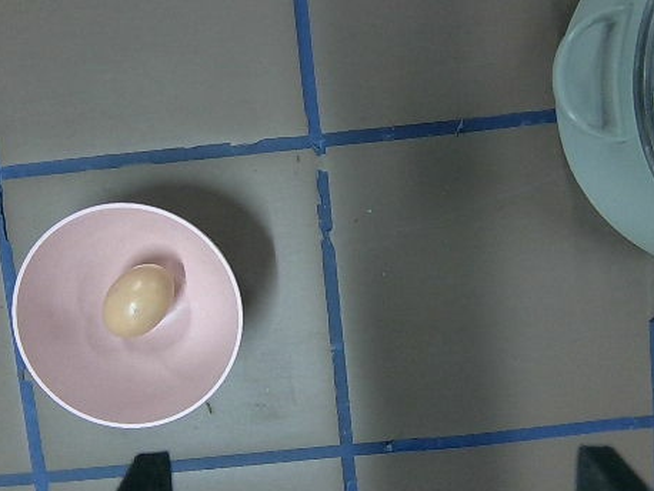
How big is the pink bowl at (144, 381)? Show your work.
Real size ≈ 14.7 cm
Edges: (13, 296), (240, 334)
Size in pixels = √((240 − 13)² + (334 − 296)²) = 230 px
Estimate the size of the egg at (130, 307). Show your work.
Real size ≈ 5.8 cm
Edges: (108, 330), (168, 270)
Size in pixels = √((168 − 108)² + (330 − 270)²) = 85 px
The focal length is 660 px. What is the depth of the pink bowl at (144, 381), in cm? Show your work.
Distance = focal length × real size / size in pixels = 660 × 14.7 / 230 = 42.2 cm
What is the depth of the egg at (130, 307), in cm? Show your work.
Distance = focal length × real size / size in pixels = 660 × 5.8 / 85 = 45.0 cm
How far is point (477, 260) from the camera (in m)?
0.49
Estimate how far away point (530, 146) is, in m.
0.48
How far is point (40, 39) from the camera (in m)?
0.47
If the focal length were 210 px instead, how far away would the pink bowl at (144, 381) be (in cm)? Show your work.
Distance = focal length × real size / size in pixels = 210 × 14.7 / 230 = 13.4 cm
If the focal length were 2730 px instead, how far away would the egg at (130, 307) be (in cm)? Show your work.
Distance = focal length × real size / size in pixels = 2730 × 5.8 / 85 = 186.3 cm
